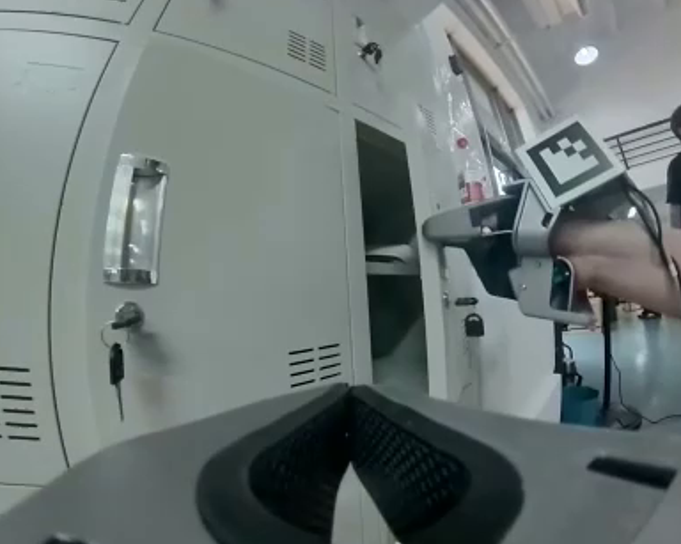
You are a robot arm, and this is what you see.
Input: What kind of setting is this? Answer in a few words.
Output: Indoor room with metal lockers
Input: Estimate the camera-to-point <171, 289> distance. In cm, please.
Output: Roughly 20.8 centimeters.
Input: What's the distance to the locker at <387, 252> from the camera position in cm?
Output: 37.6 centimeters, roughly.
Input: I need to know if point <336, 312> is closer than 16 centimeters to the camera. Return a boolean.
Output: False
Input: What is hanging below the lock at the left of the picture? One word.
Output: Key
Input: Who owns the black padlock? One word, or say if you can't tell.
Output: Can't tell
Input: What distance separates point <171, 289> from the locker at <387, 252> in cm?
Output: Roughly 27.3 centimeters.
